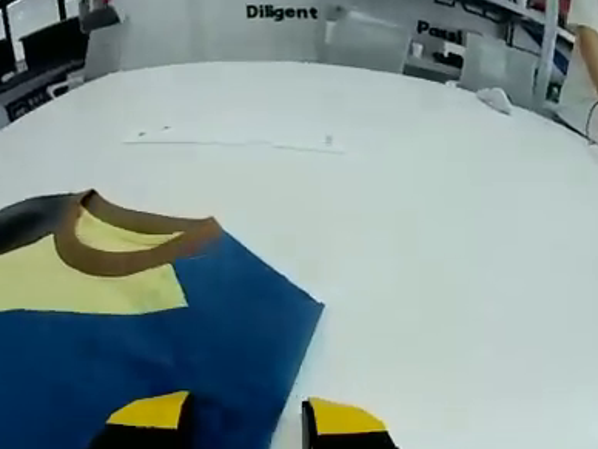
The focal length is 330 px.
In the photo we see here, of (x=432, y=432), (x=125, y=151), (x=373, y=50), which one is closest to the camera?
(x=432, y=432)

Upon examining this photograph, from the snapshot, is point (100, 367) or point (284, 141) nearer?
point (100, 367)

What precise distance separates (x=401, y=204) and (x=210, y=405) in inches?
8.33

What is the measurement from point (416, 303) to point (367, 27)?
1.814 meters

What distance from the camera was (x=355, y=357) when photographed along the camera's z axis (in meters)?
0.149

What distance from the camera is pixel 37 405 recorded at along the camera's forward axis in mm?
97

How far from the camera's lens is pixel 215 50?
89.32 inches

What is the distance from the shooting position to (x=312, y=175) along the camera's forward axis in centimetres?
29.3

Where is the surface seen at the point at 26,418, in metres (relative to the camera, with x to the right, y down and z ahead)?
(-0.120, 0.088, 0.089)

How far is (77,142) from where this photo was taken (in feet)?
1.190

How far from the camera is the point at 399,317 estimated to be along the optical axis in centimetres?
17.1

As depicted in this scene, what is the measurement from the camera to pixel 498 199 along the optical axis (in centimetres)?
29.3

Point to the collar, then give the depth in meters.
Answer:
[133,243], 0.197 meters

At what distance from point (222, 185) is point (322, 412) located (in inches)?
8.40

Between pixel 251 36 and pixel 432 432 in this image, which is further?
pixel 251 36

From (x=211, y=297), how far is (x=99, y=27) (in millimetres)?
2623

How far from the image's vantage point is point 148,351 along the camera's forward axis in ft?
0.442

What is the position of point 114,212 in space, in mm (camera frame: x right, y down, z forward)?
(-140, -12, 222)
